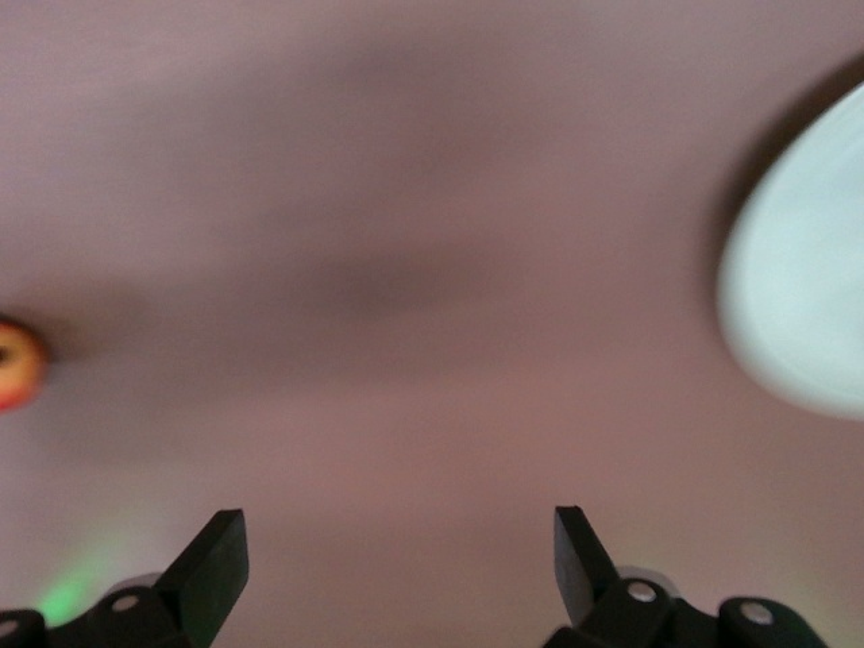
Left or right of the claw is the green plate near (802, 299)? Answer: right
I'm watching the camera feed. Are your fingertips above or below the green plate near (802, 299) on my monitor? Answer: below
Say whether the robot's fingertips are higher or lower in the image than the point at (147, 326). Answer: lower
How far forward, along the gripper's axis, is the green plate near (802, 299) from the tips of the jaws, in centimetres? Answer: roughly 15.1 centimetres
